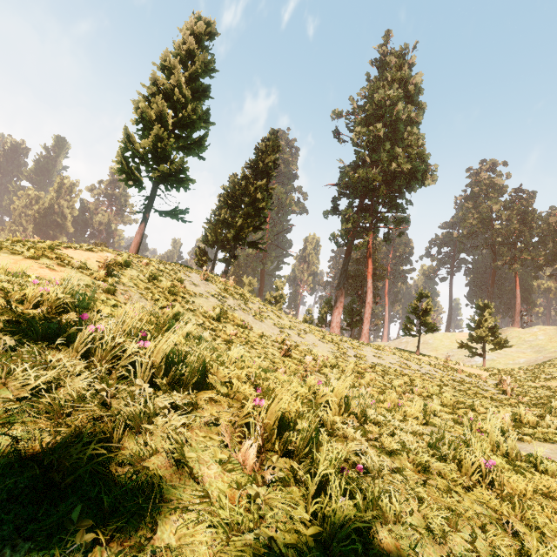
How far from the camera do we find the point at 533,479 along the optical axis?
130 inches

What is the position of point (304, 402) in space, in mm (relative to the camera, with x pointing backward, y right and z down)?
(-3086, 284, 1374)

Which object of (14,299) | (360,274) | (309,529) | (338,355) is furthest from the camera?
(360,274)

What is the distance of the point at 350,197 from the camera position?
35.2m

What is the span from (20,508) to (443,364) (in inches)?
1007

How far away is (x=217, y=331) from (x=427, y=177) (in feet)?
115

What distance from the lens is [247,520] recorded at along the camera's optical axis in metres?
1.33

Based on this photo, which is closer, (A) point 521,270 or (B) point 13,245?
(B) point 13,245

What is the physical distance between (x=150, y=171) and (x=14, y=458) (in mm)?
19420

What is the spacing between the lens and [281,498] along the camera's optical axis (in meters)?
1.53

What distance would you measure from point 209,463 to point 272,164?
87.0 feet

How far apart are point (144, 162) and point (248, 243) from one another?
11330 mm

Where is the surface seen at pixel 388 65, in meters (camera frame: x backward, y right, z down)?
(-38.97, 15.40, -29.77)

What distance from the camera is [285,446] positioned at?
1934 millimetres

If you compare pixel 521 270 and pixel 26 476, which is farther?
pixel 521 270

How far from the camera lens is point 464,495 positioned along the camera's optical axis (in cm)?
248

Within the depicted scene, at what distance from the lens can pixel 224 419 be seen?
212 cm

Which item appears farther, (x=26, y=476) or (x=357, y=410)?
(x=357, y=410)

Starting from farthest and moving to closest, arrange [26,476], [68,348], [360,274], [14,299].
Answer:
[360,274] → [14,299] → [68,348] → [26,476]

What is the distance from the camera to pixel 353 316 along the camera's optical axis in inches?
1532

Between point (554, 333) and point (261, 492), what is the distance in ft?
202

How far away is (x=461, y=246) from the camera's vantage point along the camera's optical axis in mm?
66312

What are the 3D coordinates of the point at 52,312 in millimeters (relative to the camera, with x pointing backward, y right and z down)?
(-2725, -2209, 328)
